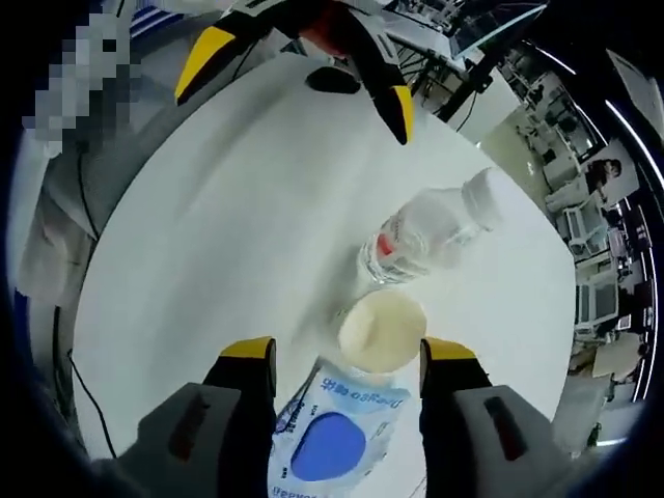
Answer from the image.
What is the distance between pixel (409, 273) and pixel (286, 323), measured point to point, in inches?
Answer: approx 5.1 inches
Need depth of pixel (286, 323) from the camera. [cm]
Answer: Around 20.7 centimeters.
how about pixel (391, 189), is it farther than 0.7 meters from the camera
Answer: Nope
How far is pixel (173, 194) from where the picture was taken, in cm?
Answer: About 20.8 centimeters from the camera.
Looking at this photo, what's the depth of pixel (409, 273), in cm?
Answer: 16.7 centimeters.
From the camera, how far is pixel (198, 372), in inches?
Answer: About 6.3 inches.
